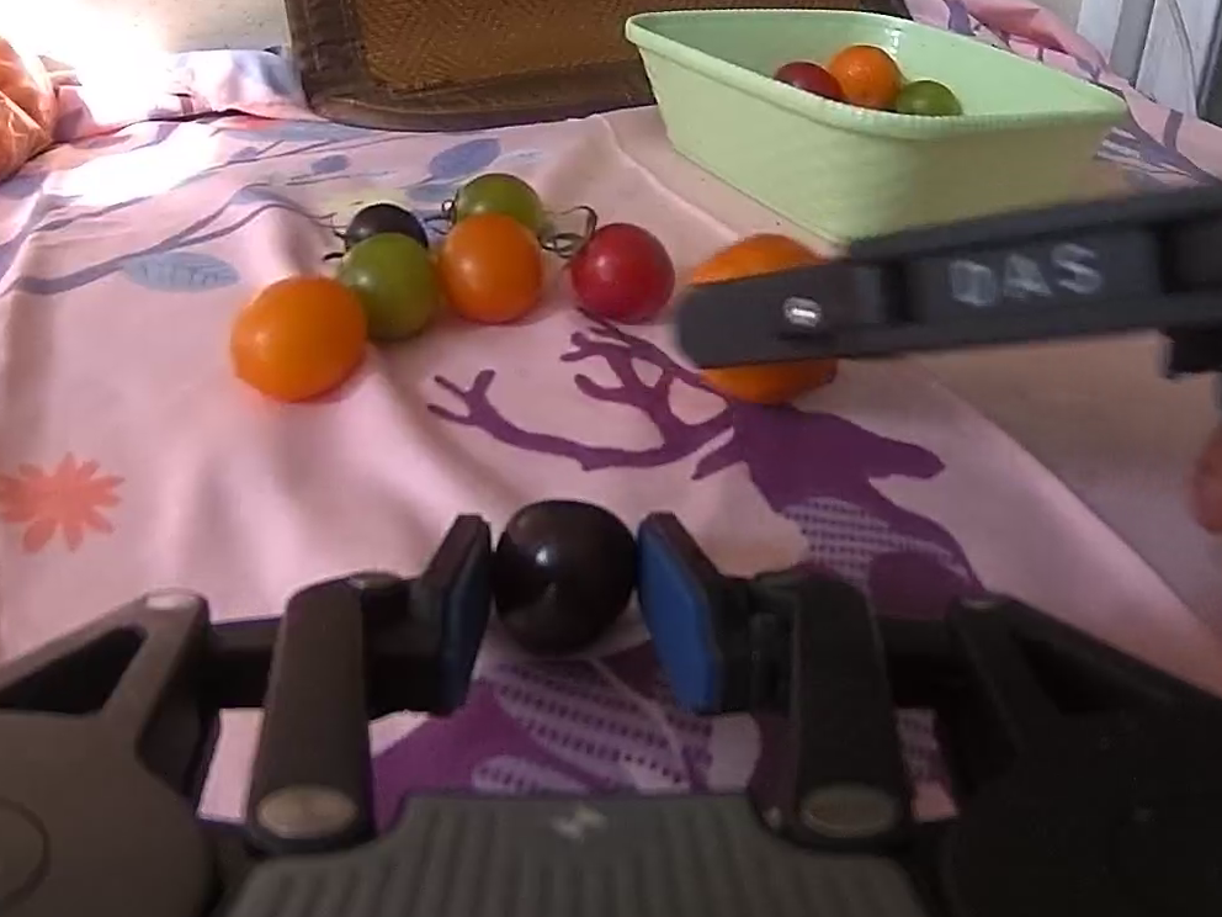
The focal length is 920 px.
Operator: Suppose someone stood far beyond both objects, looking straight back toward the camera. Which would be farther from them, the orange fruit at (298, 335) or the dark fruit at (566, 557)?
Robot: the dark fruit
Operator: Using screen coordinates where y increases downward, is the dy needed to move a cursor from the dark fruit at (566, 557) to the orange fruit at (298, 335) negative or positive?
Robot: negative
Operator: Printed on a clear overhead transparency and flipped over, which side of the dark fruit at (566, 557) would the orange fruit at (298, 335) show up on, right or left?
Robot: right
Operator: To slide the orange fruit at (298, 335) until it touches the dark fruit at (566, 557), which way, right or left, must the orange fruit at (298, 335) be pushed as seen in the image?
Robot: right
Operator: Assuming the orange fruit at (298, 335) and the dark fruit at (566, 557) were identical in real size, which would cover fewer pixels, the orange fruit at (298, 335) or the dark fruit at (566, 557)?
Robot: the orange fruit
